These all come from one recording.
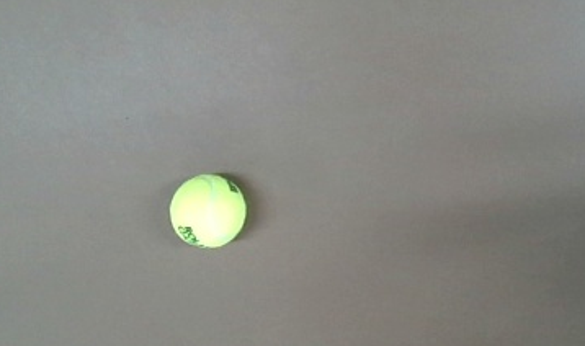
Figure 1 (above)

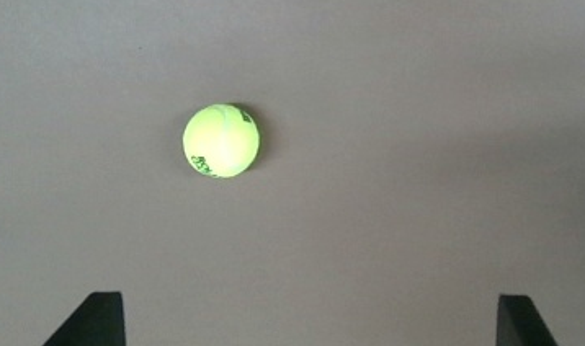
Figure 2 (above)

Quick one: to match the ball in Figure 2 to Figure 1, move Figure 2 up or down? down
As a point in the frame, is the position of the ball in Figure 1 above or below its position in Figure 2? below
